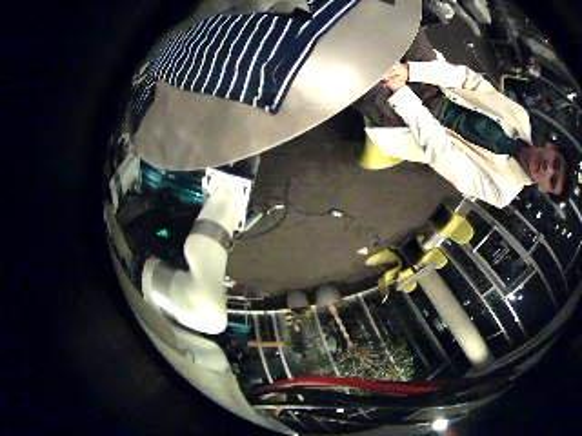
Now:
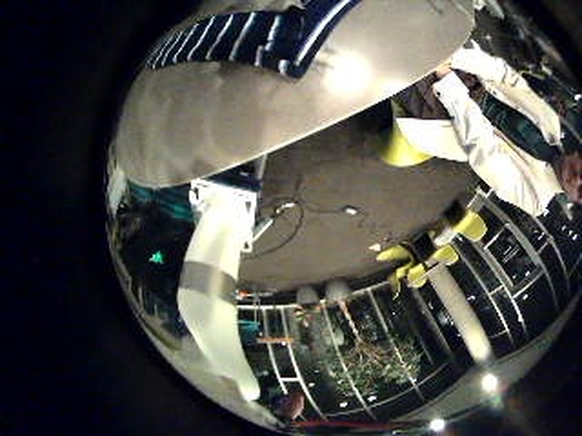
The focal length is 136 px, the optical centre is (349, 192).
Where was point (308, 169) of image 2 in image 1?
[295, 173]
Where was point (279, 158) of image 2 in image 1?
[269, 162]
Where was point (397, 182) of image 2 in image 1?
[380, 187]
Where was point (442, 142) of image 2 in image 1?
[406, 146]
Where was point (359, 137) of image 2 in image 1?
[342, 145]
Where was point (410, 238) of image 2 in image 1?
[398, 243]
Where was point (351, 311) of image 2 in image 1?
[342, 317]
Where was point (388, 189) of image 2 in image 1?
[372, 193]
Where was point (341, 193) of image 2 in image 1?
[327, 196]
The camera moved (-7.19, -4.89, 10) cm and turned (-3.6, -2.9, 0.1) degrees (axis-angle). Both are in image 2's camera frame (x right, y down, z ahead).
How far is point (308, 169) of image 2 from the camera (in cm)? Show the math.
Match in image 1: (295, 173)
Lens distortion: small
With the camera's turn undone = (295, 173) rotated by (3.6, 2.9, -0.1) degrees = (302, 165)
Parallax in x = 302 − 308 = -6 px, too small to triangulate
Depth ≈ 96.1 cm
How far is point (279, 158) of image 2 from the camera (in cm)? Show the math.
Match in image 1: (269, 162)
Lens distortion: too large to triangulate
Depth ≈ 84.3 cm
